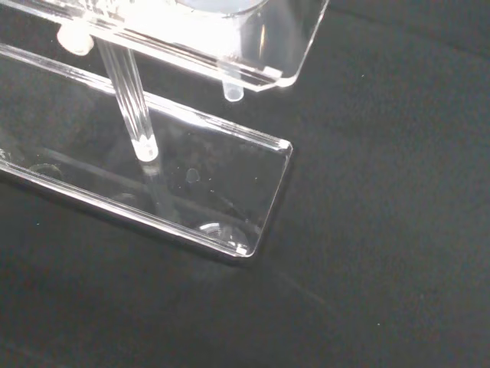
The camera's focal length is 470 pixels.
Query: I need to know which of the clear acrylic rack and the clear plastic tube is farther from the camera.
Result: The farther one is the clear acrylic rack.
